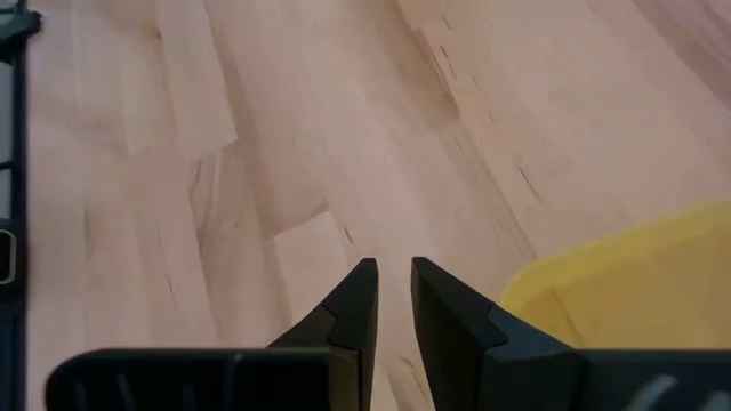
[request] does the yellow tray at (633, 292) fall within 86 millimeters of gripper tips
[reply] no
